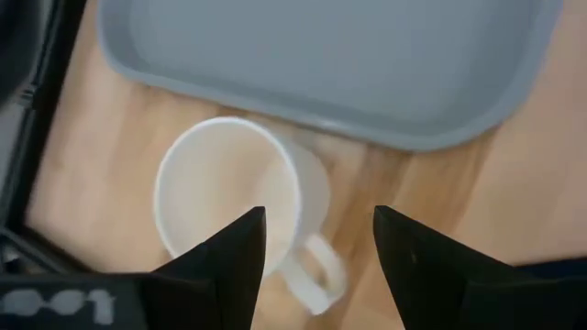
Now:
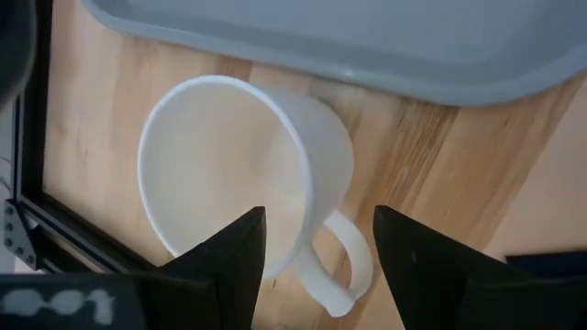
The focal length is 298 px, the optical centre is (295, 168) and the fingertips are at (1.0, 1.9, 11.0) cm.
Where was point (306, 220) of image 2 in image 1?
[295, 236]
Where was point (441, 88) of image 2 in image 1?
[401, 135]
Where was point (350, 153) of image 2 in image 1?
[328, 188]
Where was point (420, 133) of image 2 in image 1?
[382, 174]
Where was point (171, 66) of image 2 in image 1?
[175, 112]
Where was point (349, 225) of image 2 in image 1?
[326, 249]
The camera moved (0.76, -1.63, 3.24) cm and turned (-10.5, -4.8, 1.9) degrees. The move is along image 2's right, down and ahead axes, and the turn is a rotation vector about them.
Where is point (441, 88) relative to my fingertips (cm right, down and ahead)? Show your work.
In image 1: (401, 135)
Lens distortion: small, but there's too little parallax to triangulate reliably
Estimated depth ≈ 14.4 cm
Right of the camera = (x - centre x) * depth / focal length = (441 - 295) * 14.4 / 298 = 7.1 cm
Down from the camera = (y - centre y) * depth / focal length = (88 - 168) * 14.4 / 298 = -3.9 cm
Offset = (right, down, depth) - fingertips = (7.1, -3.9, 14.4) - (1.0, 1.9, 11.0) = (6.1, -5.8, 3.4) cm
If I closed now, would that point be between the fingertips? no
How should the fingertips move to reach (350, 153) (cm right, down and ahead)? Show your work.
In image 1: (328, 188)
Lens distortion: small
Corrected for the turn = (328, 188) rotated by (10.5, 4.8, -1.9) degrees = (354, 132)
Shift in y = 132 - 153 = -21 px
Pixels from centre = 132 - 168 = -36 px
Depth = (focal length * move down - pixels from centre * move ahead) / shift = (298 * (-1.63) - (-36) * 3.24) / (-21) = (-485.74 - (-116.64)) / (-21) = -369.1 / (-21) = 17.6 cm
Right of the camera = (x - centre x) * depth / focal length = (350 - 295) * 17.6 / 298 = 3.2 cm
Down from the camera = (y - centre y) * depth / focal length = (153 - 168) * 17.6 / 298 = -0.9 cm
Offset = (right, down, depth) - fingertips = (3.2, -0.9, 17.6) - (1.0, 1.9, 11.0) = (2.2, -2.8, 6.6) cm
If I closed now, would that point be between the fingertips? no
